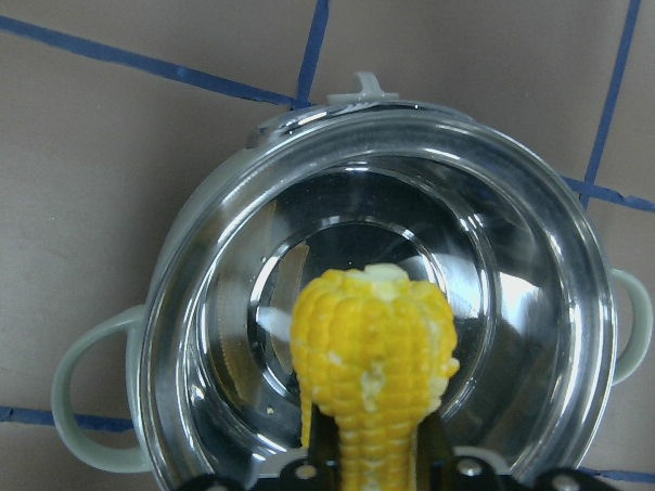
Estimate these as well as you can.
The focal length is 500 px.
The distance between the lens and the spot at (27, 392) is 13 in.
The spot at (182, 72) is at a depth of 13 in.
The photo places the spot at (409, 173) at a depth of 12 in.
